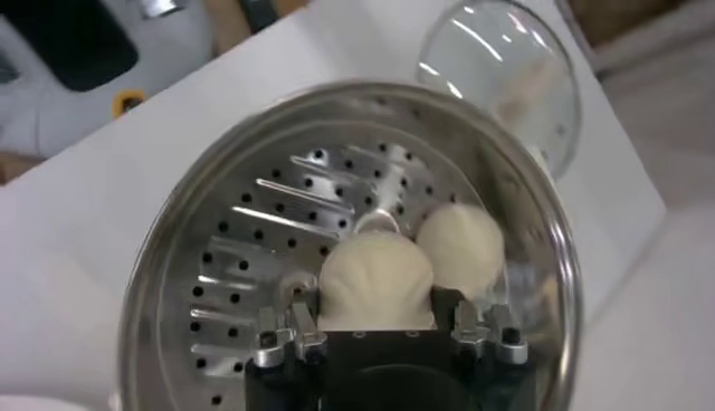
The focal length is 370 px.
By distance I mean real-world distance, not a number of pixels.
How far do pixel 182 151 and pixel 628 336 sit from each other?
637 mm

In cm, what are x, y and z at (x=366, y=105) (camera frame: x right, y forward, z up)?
(0.5, 26.6, 7.7)

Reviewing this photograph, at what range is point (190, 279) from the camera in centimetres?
24.2

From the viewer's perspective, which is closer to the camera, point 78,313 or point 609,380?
point 78,313

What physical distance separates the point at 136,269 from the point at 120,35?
858mm

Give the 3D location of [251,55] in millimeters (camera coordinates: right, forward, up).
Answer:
(-124, 418, 179)

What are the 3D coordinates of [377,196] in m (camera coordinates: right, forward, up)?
(0.013, 0.297, 0.013)

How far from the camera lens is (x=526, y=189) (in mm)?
280

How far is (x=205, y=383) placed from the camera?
0.24m

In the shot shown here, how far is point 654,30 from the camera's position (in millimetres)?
1063

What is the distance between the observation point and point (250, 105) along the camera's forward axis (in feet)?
1.36

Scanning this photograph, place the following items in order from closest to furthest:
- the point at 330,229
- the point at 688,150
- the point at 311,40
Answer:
1. the point at 330,229
2. the point at 311,40
3. the point at 688,150

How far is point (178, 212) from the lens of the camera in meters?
0.18

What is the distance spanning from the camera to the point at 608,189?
1.971 feet

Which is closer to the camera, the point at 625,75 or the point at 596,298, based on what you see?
the point at 596,298

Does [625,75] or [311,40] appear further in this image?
[625,75]

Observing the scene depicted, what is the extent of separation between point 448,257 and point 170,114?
12.47 inches

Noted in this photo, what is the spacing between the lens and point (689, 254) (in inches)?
22.64

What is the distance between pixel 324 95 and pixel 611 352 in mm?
556

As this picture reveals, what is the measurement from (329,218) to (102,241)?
0.24 metres

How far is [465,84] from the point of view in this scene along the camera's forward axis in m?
0.52

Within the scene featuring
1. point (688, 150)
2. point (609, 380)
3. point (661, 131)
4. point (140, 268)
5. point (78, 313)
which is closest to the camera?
point (140, 268)

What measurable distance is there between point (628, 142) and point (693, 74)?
0.70 metres
